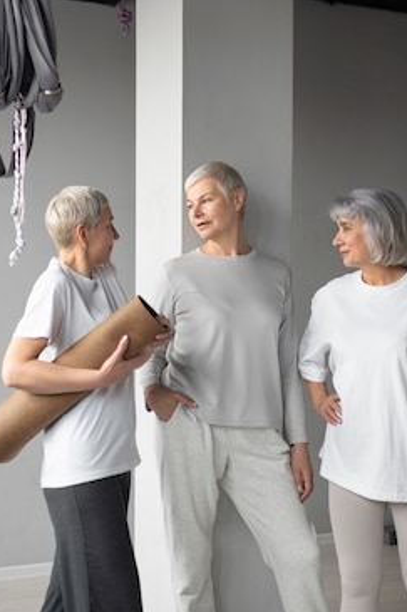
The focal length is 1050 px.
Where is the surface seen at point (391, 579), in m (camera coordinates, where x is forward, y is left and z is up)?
(4.38, -0.79, -1.15)

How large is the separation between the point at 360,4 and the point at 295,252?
1284 mm

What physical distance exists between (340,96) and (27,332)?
127 inches

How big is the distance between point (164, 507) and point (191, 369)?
1.32ft

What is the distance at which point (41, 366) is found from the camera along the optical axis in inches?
94.2

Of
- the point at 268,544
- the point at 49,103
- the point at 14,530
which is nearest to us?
the point at 49,103

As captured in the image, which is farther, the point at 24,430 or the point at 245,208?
the point at 245,208

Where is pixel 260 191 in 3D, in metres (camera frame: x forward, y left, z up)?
(3.25, -0.18, 0.35)

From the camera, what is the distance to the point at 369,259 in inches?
108

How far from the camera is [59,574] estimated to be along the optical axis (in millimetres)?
2550

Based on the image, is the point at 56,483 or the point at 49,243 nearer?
the point at 56,483

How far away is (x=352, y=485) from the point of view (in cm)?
274

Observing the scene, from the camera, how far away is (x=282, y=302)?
307 centimetres

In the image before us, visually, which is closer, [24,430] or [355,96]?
[24,430]

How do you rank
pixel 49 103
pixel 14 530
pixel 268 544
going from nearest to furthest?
pixel 49 103
pixel 268 544
pixel 14 530

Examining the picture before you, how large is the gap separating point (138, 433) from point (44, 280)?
1039 millimetres

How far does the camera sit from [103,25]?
15.4 feet

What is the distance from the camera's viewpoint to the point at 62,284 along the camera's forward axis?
2479mm

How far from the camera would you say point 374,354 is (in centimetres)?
271

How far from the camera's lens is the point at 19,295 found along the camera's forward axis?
4549 millimetres

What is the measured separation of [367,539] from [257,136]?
126cm

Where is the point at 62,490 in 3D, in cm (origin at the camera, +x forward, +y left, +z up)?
(246, 33, -43)

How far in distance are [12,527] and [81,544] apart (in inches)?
85.6
